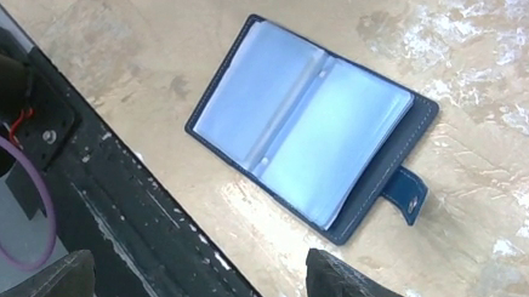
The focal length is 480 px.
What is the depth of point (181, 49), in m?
0.40
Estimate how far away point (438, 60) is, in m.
0.28
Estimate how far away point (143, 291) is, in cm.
38.3
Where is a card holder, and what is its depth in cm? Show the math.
Location: (311, 124)
Edges: (284, 205), (355, 64)
Apparent span = √((355 - 284)² + (205 - 64)²) = 158 px
Physical span ≈ 10.0 cm
Depth = focal length × physical span / apparent span = 480 × 10.0 / 158 = 30.4 cm
